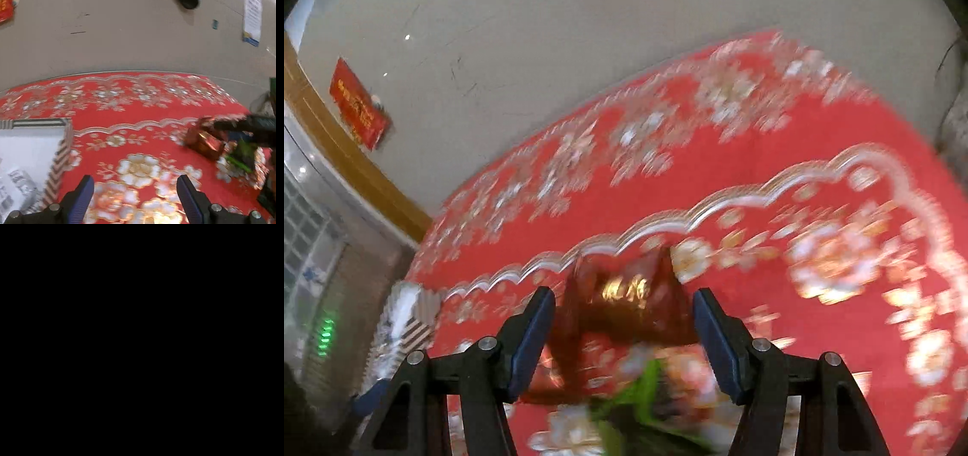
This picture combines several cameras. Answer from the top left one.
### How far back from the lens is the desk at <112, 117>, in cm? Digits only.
29.1

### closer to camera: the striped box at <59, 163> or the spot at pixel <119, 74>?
striped box at <59, 163>

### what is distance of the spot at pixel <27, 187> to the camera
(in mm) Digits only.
115

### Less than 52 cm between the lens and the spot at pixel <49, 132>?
yes

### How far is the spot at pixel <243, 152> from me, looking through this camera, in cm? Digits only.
20.6

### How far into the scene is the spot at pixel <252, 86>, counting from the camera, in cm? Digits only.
79.5

